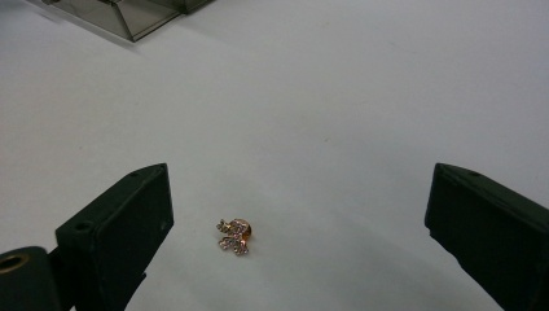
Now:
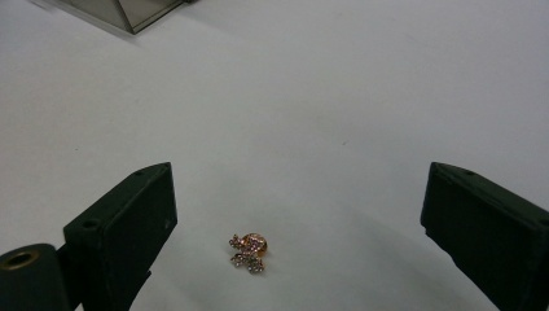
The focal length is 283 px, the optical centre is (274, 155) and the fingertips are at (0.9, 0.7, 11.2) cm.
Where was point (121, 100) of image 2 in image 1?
[121, 103]
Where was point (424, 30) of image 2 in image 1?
[410, 38]
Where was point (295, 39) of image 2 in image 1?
[287, 48]
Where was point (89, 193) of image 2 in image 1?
[92, 187]
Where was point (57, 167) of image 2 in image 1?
[62, 164]
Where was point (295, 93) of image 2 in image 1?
[286, 98]
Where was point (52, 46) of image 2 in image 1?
[58, 54]
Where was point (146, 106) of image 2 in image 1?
[145, 109]
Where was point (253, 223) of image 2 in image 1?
[240, 212]
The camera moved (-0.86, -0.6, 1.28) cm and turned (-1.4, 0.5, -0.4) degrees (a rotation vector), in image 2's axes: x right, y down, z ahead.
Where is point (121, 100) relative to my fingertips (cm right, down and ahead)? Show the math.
Same point in image 1: (121, 103)
Lens distortion: small
With the camera's turn undone = (121, 103) rotated by (1.4, -0.5, 0.4) degrees = (117, 94)
Parallax in y = 94 − 100 = -6 px, too small to triangulate
Depth ≈ 17.1 cm
Right of the camera = (x − centre x) × depth ÷ focal length = (121 − 274) × 17.1 ÷ 283 = -9.2 cm
Down from the camera = (y − centre y) × depth ÷ focal length = (100 − 155) × 17.1 ÷ 283 = -3.3 cm
From the fingertips = (right, down, depth) − fingertips = (-9.2, -3.3, 17.1) − (0.9, 0.7, 11.2) = (-10.1, -4.0, 5.9) cm
Between the fingers? no
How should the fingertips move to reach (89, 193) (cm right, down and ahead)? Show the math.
Same point in image 1: (92, 187)
Lens distortion: small
With the camera's turn undone = (92, 187) rotated by (1.4, -0.5, 0.4) degrees = (89, 179)
Parallax in y = 179 − 193 = -14 px
Pixels from centre = 179 − 155 = 24 px
Depth = (focal length × move down − pixels from centre × move ahead) ÷ parallax = (283 × (-0.6) − 24 × 1.28) ÷ (-14) = (-169.8 − 30.72) ÷ (-14) = -200.52 ÷ (-14) = 14.3 cm
Right of the camera = (x − centre x) × depth ÷ focal length = (89 − 274) × 14.3 ÷ 283 = -9.3 cm
Down from the camera = (y − centre y) × depth ÷ focal length = (193 − 155) × 14.3 ÷ 283 = 1.9 cm
From the fingertips = (right, down, depth) − fingertips = (-9.3, 1.9, 14.3) − (0.9, 0.7, 11.2) = (-10.2, 1.2, 3.1) cm
Between the fingers? no
